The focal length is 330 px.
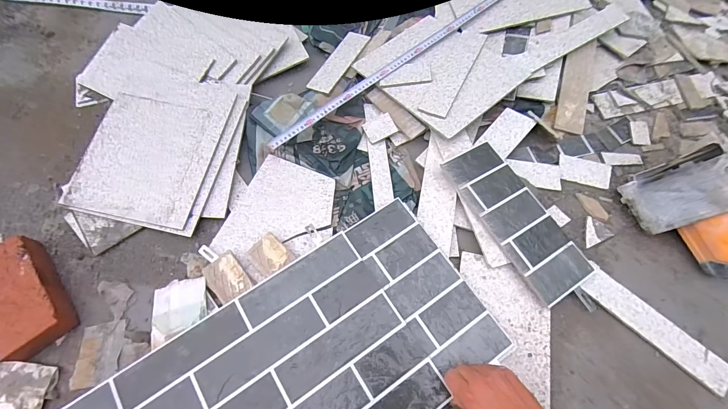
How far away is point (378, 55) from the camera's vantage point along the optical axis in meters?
0.766

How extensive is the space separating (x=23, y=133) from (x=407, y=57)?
888mm

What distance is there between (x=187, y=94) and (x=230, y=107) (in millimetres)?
103

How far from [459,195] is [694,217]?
1.241ft

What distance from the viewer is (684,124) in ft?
2.269

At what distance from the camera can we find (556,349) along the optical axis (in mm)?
549

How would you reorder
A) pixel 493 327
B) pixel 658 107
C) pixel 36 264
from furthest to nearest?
1. pixel 658 107
2. pixel 36 264
3. pixel 493 327

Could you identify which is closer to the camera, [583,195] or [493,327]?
[493,327]

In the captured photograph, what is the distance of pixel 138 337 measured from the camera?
55.8 centimetres

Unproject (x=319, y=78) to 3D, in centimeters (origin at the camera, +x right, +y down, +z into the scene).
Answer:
(-10.5, -29.4, 77.8)

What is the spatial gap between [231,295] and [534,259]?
1.699ft

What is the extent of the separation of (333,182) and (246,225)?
18.6 cm

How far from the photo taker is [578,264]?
0.578m

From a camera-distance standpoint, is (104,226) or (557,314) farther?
(104,226)

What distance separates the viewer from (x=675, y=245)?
1.982 feet

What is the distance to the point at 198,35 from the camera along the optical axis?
79.1 cm

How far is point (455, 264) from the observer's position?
0.589 meters

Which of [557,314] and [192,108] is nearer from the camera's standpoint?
[557,314]

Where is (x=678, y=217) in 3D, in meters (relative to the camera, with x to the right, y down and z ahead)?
(0.538, 0.022, 0.569)

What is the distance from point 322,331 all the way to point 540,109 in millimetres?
636

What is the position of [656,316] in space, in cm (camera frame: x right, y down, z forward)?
(48.8, 18.7, 55.4)

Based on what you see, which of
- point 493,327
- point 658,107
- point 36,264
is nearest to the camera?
point 493,327

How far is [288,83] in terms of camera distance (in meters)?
0.793
